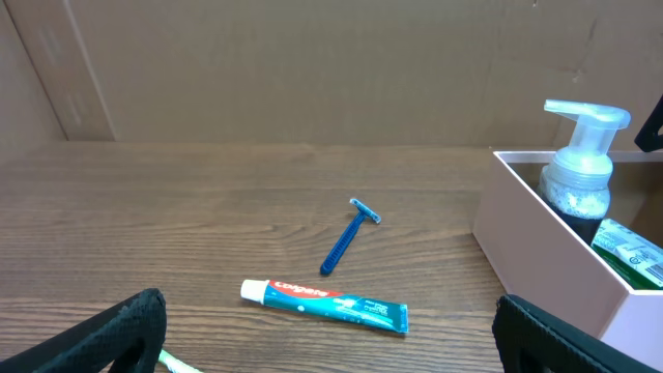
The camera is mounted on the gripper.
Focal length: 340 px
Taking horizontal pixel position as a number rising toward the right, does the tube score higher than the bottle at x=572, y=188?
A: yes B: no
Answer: B: no
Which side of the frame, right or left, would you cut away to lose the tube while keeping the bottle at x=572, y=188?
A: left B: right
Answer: A: left
